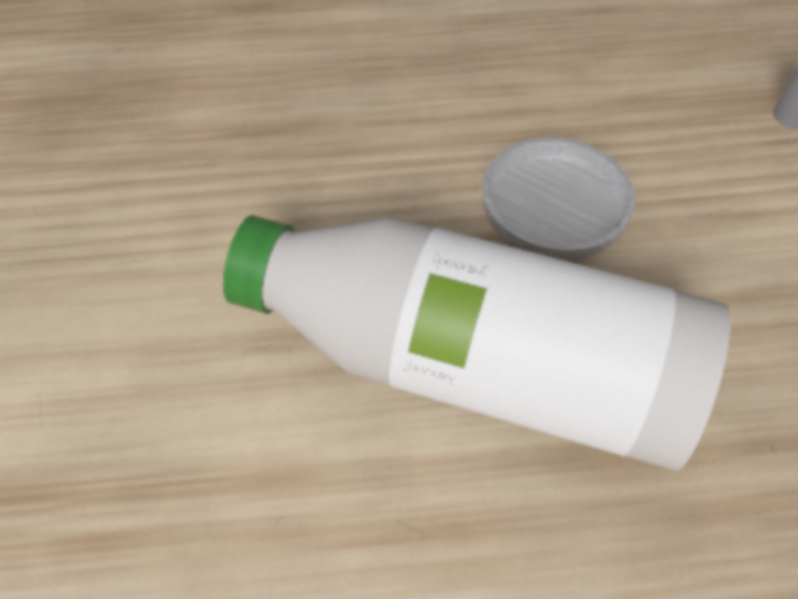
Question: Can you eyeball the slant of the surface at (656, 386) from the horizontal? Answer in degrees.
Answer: 41

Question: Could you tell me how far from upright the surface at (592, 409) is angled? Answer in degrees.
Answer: 23

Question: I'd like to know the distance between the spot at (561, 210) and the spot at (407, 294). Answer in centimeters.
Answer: 10.5

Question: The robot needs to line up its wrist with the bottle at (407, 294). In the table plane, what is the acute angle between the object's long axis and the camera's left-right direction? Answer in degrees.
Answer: 18

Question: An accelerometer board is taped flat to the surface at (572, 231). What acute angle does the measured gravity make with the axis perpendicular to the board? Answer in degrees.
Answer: 0

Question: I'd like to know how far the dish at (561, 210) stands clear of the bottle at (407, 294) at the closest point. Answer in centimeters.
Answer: 2.6

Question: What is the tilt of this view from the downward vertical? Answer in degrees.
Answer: 36

